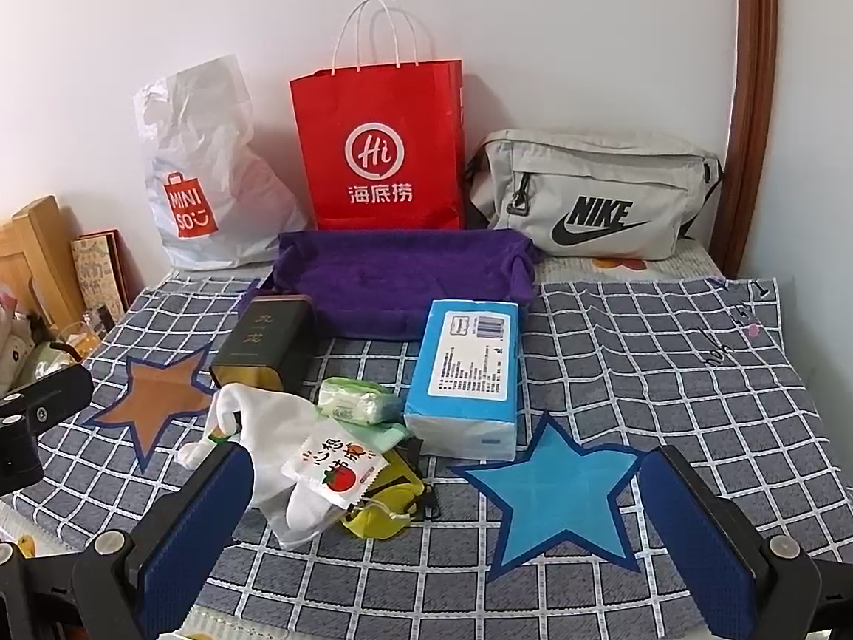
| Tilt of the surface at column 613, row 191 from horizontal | 61° |
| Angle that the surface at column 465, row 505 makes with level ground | 0° |
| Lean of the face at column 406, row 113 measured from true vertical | 3° |
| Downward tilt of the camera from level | 37° |
